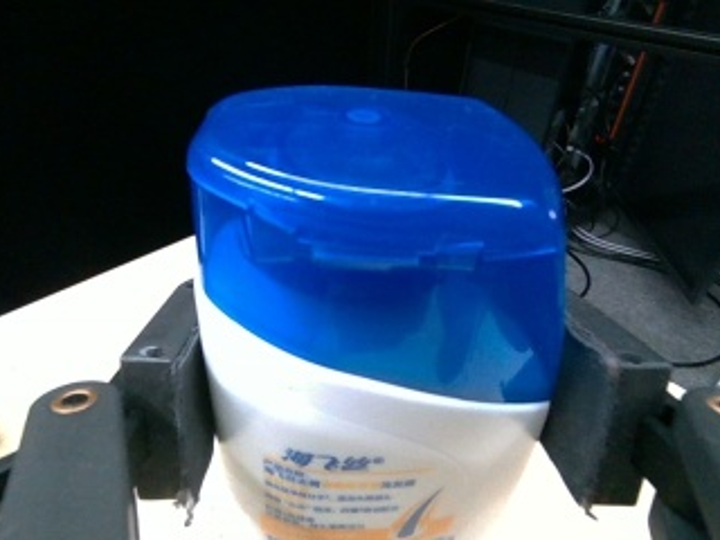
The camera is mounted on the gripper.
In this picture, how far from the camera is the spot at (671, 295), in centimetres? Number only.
150.5
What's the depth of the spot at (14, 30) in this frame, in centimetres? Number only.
60.5
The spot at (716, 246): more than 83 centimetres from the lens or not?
yes
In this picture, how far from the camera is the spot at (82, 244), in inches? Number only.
31.7
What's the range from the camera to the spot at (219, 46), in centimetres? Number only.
82.9
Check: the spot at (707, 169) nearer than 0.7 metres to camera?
no
